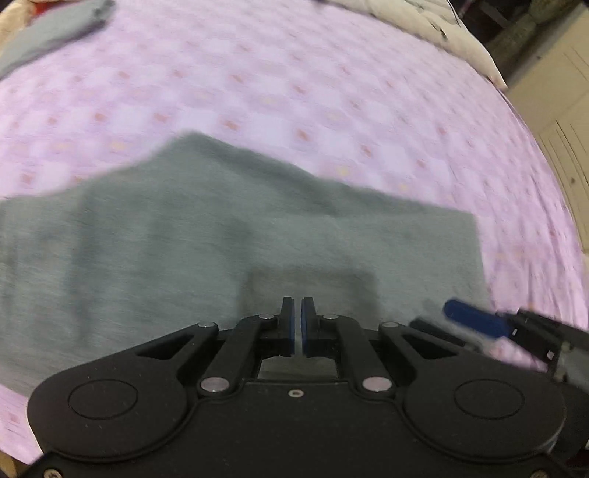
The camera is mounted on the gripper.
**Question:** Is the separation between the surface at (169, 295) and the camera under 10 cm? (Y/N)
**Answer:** N

